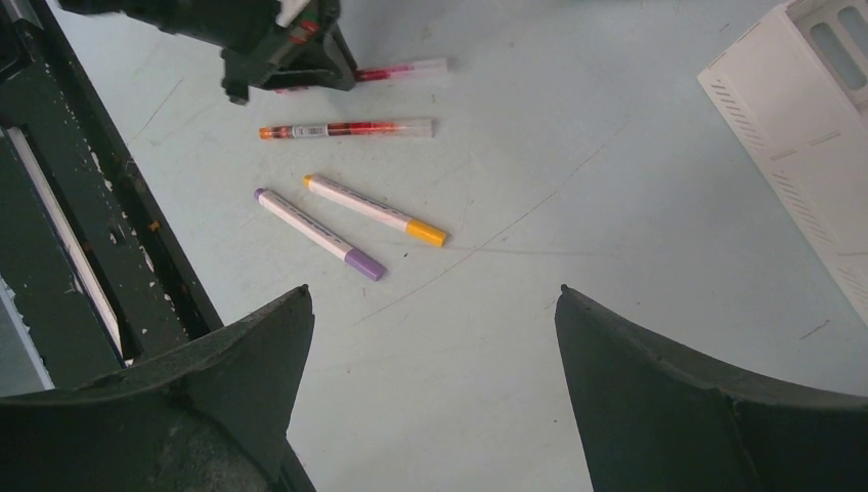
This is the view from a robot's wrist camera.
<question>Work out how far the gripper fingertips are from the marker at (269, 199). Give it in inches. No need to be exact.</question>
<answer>10</answer>
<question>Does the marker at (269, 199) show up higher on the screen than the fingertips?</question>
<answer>yes</answer>
